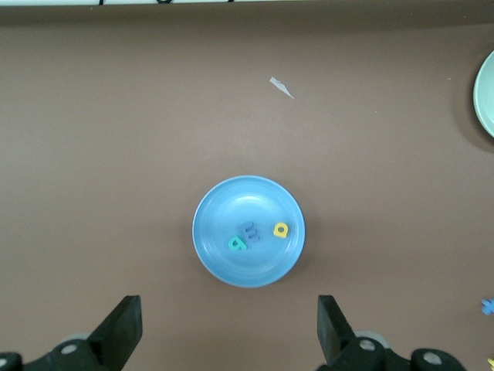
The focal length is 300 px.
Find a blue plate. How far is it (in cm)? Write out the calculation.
Position in the image: (237, 216)
Opposite edges: (192, 231), (304, 231)
Apparent size = 304 - 192 = 112 px
True size: about 19.8 cm
Depth = focal length * true size / apparent size = 300 * 19.8 / 112 = 53.0 cm
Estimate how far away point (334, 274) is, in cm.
54.8
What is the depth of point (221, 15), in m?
0.53
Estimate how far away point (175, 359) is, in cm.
56.9
